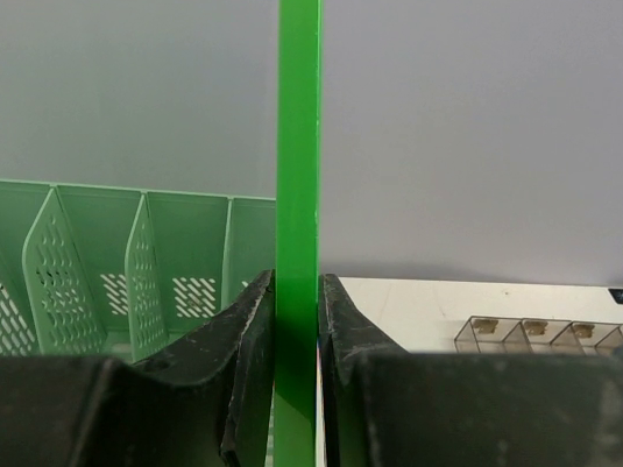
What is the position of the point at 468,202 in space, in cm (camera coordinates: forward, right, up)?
(64.5, 22.3, 4.5)

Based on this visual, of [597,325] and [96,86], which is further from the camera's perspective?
[597,325]

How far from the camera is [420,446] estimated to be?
0.099ft

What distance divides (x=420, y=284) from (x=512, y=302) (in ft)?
0.52

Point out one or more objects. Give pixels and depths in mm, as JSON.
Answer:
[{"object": "rack", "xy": [92, 263], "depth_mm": 500}, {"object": "tray", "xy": [533, 333], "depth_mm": 687}, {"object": "folder", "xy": [298, 122], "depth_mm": 114}]

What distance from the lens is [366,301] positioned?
718mm

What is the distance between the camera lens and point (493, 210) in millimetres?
661

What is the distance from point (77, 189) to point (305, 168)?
37.6 cm

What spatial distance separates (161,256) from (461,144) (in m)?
0.38

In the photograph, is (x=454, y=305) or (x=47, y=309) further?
(x=454, y=305)

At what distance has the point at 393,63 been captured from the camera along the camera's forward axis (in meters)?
0.48

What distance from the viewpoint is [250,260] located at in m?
0.51

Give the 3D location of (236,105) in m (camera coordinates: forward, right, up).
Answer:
(0.509, -0.083, 0.143)

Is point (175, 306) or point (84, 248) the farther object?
point (175, 306)

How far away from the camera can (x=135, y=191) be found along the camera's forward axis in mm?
427

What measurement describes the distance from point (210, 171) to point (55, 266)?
0.21 metres

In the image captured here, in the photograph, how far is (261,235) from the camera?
488 millimetres

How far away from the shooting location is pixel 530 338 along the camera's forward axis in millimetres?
693
